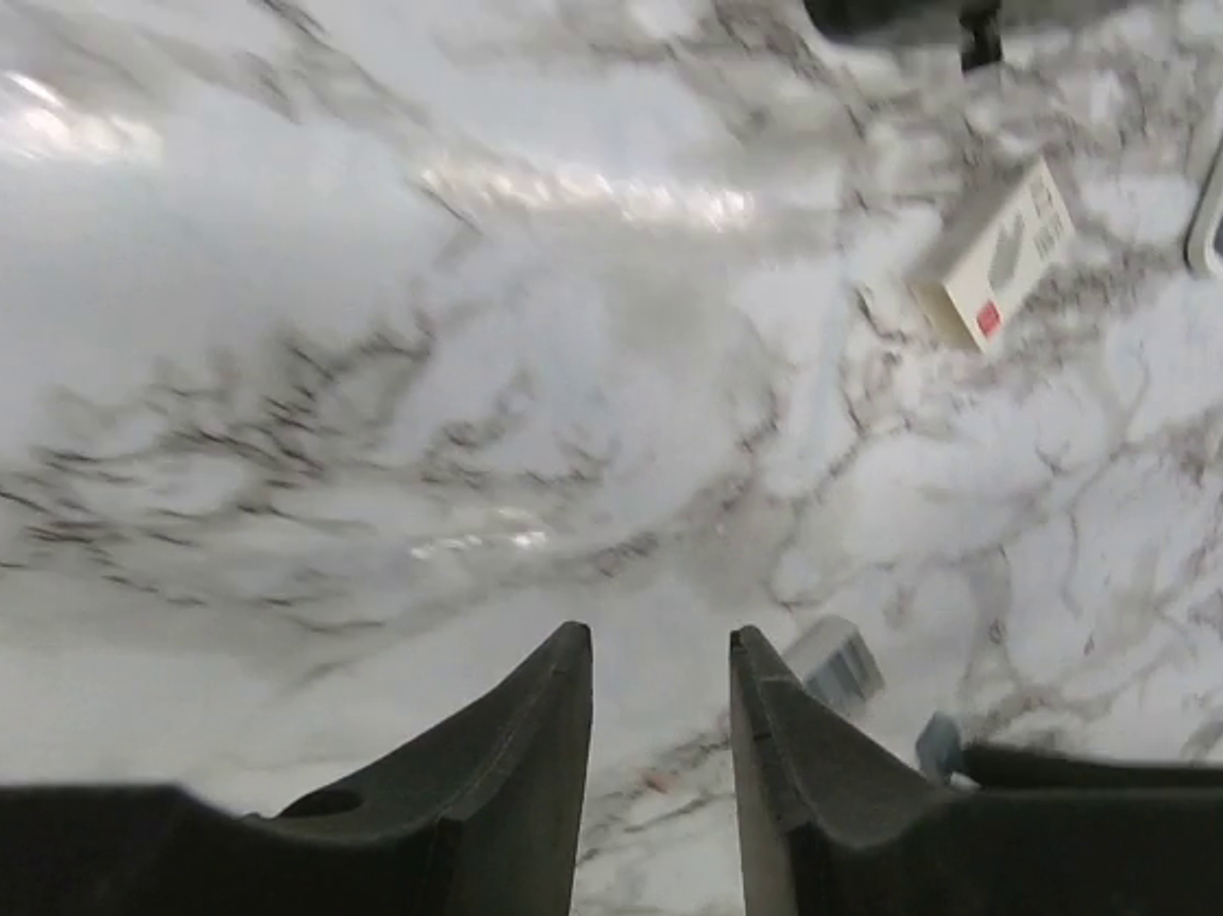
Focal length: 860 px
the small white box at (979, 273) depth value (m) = 0.26
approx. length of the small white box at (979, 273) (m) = 0.06
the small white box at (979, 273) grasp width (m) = 0.03
